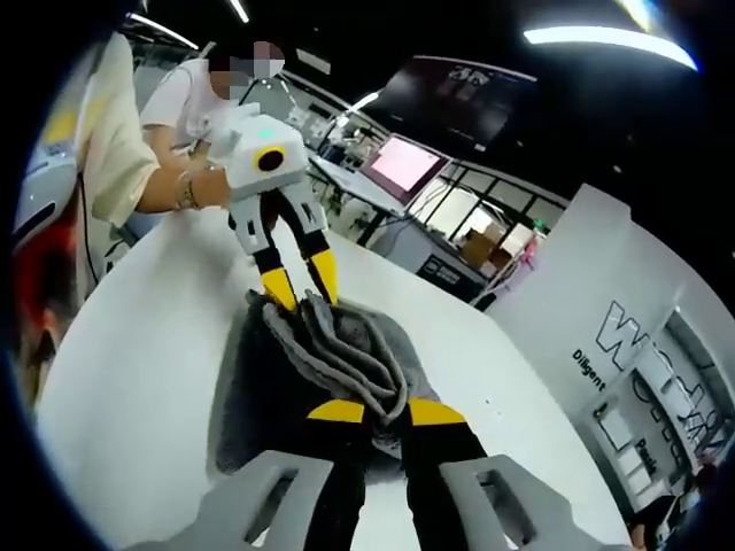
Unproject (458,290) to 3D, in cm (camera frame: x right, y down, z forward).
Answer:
(83.0, 4.6, 253.7)

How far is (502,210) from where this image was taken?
3607mm

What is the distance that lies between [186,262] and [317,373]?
23.3 cm

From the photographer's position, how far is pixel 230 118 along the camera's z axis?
13.9cm

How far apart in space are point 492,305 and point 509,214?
1.881m

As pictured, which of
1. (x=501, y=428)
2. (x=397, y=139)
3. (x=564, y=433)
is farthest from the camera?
(x=397, y=139)

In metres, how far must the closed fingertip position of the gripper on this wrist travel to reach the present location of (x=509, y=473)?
0.082

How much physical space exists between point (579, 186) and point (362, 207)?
2.892 m

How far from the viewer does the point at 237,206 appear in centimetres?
19.0

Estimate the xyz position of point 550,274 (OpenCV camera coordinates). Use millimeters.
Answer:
(1797, -126, 2141)

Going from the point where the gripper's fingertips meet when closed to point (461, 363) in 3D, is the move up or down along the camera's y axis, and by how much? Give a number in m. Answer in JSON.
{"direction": "down", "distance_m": 0.103}

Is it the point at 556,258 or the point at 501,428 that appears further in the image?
the point at 556,258

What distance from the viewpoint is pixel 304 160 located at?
0.191 metres

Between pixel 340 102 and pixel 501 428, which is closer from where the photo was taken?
pixel 501 428

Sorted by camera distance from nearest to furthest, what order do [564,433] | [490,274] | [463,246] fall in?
[564,433]
[490,274]
[463,246]

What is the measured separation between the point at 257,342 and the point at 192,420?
0.361 ft

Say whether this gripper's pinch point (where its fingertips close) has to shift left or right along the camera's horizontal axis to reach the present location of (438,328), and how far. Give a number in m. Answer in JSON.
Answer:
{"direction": "right", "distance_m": 0.117}

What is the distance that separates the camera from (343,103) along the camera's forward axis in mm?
4608

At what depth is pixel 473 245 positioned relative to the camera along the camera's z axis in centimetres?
318.3

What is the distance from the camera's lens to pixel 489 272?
2873 millimetres

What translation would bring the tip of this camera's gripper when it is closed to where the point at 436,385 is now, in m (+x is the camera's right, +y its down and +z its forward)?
(0.074, 0.097, 0.222)

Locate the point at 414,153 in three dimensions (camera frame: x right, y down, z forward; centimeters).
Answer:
(11.3, -46.7, 75.5)

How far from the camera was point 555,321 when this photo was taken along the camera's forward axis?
79.62 inches

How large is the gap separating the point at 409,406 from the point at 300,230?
0.183 metres

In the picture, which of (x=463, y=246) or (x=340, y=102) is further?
(x=340, y=102)

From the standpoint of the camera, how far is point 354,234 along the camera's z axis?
2850 mm

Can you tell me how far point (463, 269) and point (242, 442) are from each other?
2455 millimetres
